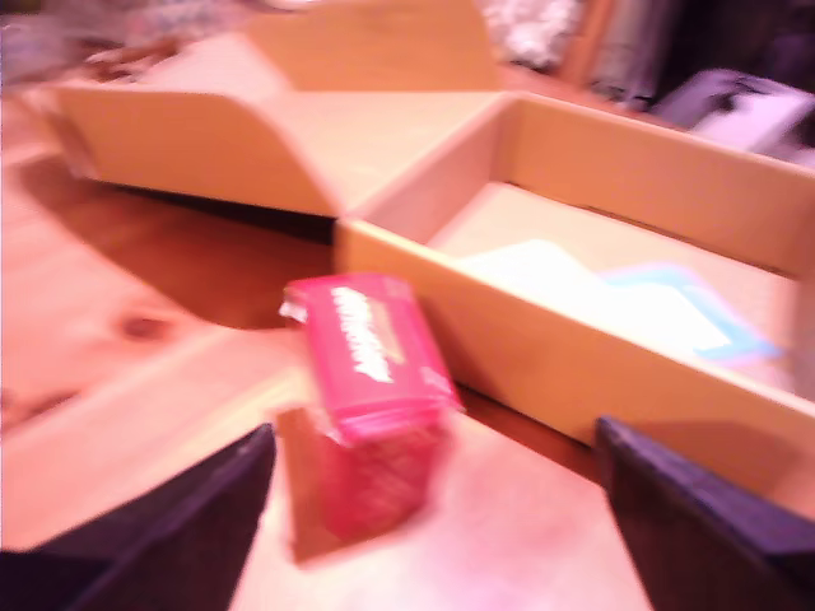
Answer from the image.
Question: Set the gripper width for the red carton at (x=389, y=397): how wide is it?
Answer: about 5 cm

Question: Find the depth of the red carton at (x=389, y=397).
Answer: about 19 cm

